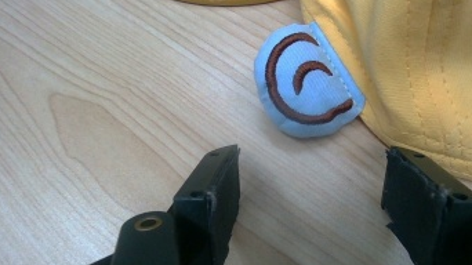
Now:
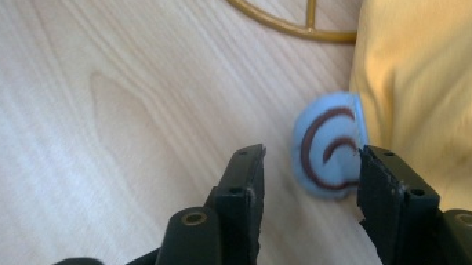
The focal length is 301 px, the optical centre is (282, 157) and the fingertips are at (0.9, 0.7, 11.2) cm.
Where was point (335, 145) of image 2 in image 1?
[303, 72]
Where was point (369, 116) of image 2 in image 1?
[332, 36]
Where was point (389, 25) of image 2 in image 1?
out of view
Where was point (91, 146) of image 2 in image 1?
[58, 161]
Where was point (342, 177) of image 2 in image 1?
[325, 103]
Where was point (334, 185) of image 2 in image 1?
[319, 116]
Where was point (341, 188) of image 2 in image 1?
[329, 120]
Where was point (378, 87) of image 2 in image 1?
[330, 1]
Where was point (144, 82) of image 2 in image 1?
[101, 88]
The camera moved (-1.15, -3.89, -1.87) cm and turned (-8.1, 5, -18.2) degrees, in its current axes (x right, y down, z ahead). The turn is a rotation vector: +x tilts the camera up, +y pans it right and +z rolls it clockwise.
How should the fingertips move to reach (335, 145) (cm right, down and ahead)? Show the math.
In image 1: (303, 72)
Lens distortion: small
With the camera's turn undone = (303, 72) rotated by (8.1, -5, 18.2) degrees = (311, 33)
Parallax in y = 33 - 145 = -112 px
Pixels from centre = 33 - 157 = -124 px
Depth = (focal length · move down - pixels from centre · move ahead) / parallax = (301 · (-3.89) - (-124) · (-1.87)) / (-112) = (-1170.89 - 231.88) / (-112) = -1402.77 / (-112) = 12.5 cm
Right of the camera = (x - centre x) · depth / focal length = (335 - 282) · 12.5 / 301 = 2.2 cm
Down from the camera = (y - centre y) · depth / focal length = (145 - 157) · 12.5 / 301 = -0.5 cm
From the fingertips = (right, down, depth) - fingertips = (2.2, -0.5, 12.5) - (0.9, 0.7, 11.2) = (1.3, -1.2, 1.3) cm
Would closing now pinch that exact spot? no
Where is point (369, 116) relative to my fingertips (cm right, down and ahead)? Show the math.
In image 1: (332, 36)
Lens distortion: small
With the camera's turn undone = (332, 36) rotated by (8.1, -5, 18.2) degrees = (352, 6)
Parallax in y = 6 - 116 = -110 px
Pixels from centre = 6 - 157 = -151 px
Depth = (focal length · move down - pixels from centre · move ahead) / parallax = (301 · (-3.89) - (-151) · (-1.87)) / (-110) = (-1170.89 - 282.37) / (-110) = -1453.26 / (-110) = 13.2 cm
Right of the camera = (x - centre x) · depth / focal length = (369 - 282) · 13.2 / 301 = 3.8 cm
Down from the camera = (y - centre y) · depth / focal length = (116 - 157) · 13.2 / 301 = -1.8 cm
From the fingertips = (right, down, depth) - fingertips = (3.8, -1.8, 13.2) - (0.9, 0.7, 11.2) = (2.9, -2.5, 2.0) cm
Would closing now pinch that exact spot? no
